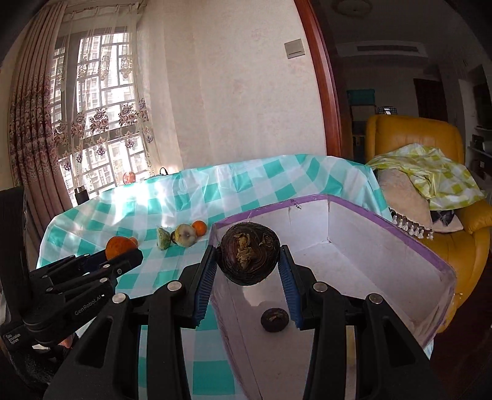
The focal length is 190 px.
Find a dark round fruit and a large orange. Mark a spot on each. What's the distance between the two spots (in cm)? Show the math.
Dark round fruit: at (250, 246), depth ≈ 11.0 cm
Large orange: at (118, 245), depth ≈ 15.7 cm
Difference across the image ≈ 13.3 cm
Depth difference = 15.7 - 11.0 = 4.7 cm
Total distance = √(difference across the image² + depth difference²) = √(13.3² + 4.7²) = 14.1 cm
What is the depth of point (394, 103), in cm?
251.0
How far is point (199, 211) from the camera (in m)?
0.618
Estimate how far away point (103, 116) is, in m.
0.952
